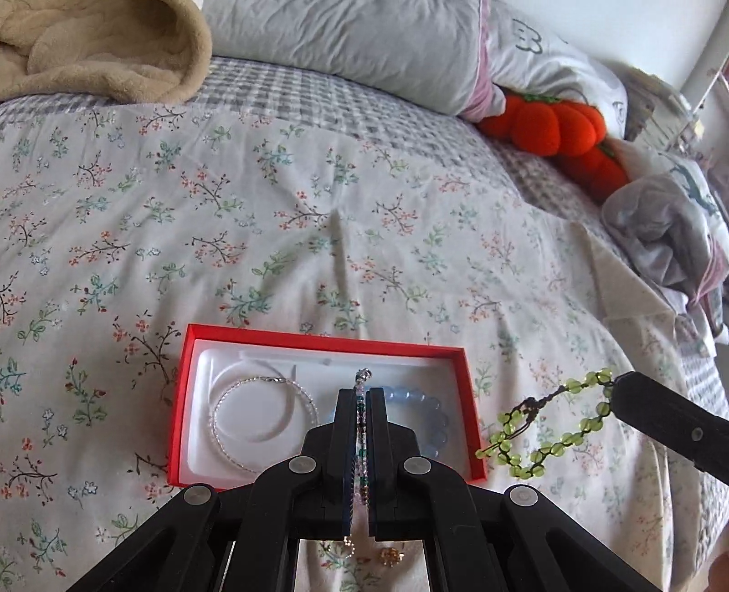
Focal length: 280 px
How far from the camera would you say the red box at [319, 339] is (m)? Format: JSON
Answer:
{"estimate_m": 0.197}
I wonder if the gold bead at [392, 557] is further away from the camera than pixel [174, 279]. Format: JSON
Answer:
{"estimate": false}
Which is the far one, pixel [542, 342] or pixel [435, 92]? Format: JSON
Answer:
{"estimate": "pixel [435, 92]"}
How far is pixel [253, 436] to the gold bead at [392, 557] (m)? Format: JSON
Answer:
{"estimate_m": 0.123}
